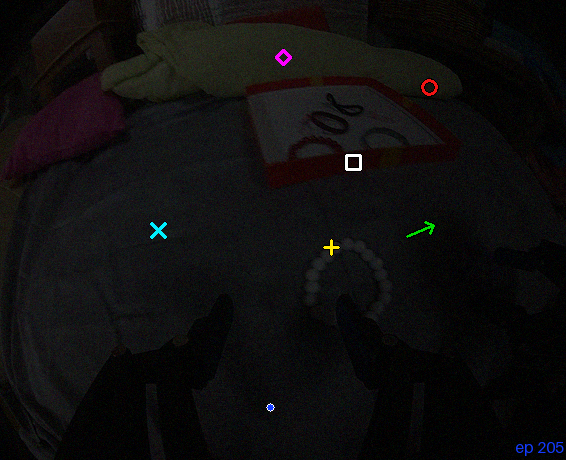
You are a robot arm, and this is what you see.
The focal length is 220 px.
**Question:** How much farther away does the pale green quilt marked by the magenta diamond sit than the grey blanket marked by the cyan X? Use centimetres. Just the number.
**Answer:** 10.2

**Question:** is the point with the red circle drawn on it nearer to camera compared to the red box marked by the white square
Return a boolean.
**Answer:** false

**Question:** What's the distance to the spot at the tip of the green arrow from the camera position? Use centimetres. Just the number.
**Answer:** 16.5

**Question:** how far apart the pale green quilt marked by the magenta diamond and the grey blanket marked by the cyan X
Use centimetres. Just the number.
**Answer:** 36.7

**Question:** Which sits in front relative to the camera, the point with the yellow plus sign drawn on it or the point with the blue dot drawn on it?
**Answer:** point with the blue dot drawn on it

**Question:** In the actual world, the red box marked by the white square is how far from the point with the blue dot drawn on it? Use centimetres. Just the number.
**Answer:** 22.0

